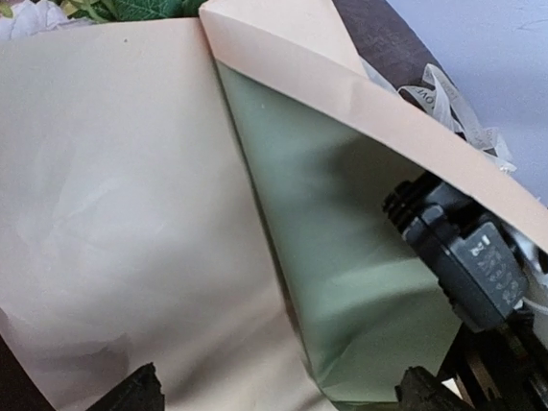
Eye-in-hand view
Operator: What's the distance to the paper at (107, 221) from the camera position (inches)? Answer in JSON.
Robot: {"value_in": 4.2}
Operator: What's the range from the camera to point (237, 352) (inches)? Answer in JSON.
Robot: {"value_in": 5.4}
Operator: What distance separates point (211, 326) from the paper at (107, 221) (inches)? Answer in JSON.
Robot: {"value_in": 2.4}
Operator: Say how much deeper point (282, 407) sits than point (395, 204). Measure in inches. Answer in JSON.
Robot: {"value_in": 2.3}
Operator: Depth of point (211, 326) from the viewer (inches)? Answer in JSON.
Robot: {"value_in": 5.1}
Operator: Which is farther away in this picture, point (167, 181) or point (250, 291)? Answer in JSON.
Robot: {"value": "point (250, 291)"}
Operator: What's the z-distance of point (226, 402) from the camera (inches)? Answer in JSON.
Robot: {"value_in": 5.0}
